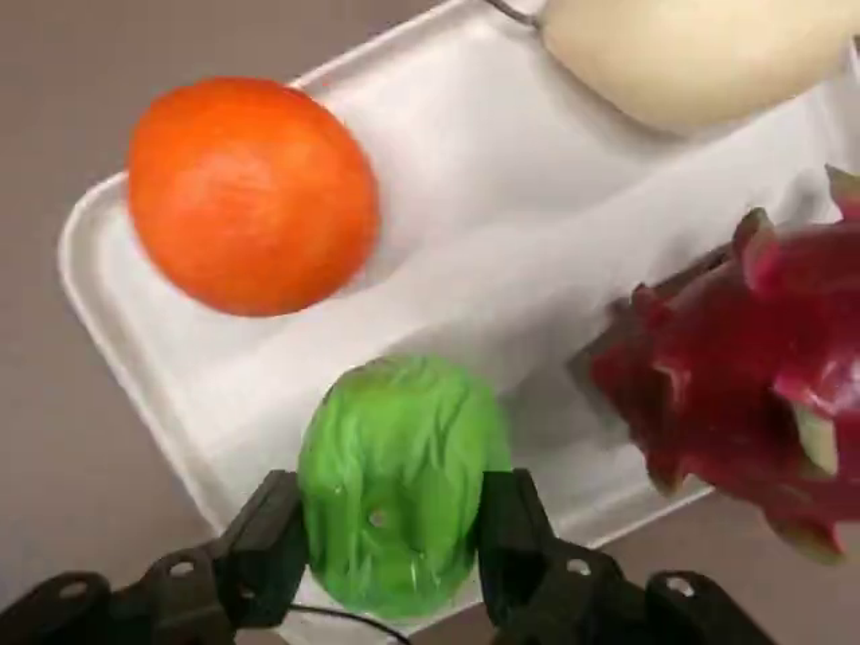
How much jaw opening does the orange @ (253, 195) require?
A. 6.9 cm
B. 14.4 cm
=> A
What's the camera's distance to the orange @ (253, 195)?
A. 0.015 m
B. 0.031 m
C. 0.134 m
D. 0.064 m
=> C
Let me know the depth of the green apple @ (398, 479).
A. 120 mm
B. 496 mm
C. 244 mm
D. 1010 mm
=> A
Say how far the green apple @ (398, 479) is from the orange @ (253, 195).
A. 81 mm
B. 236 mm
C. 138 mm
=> A
